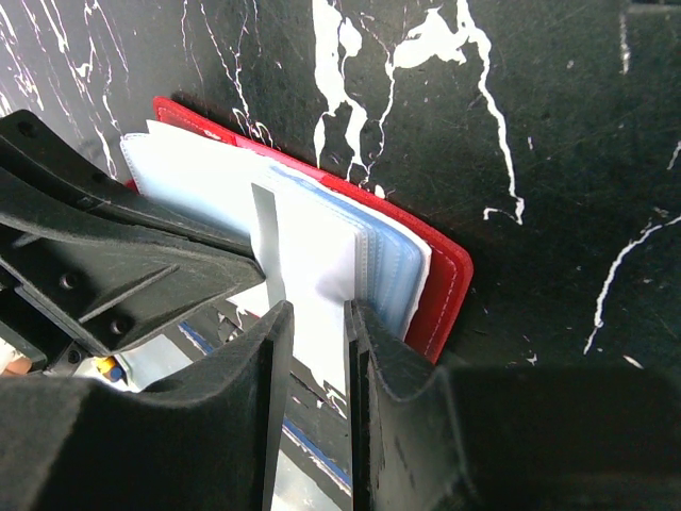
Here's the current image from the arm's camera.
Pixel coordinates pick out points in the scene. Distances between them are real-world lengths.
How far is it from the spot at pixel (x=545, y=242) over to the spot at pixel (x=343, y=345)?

0.092 meters

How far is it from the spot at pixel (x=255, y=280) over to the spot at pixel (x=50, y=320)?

0.093 meters

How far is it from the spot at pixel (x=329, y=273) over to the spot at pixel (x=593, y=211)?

0.085 meters

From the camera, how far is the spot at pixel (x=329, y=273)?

0.149 meters

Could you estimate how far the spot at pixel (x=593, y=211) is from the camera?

0.089 meters

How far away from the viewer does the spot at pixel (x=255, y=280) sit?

0.178 meters

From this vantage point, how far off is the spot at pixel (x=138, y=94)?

0.203 meters

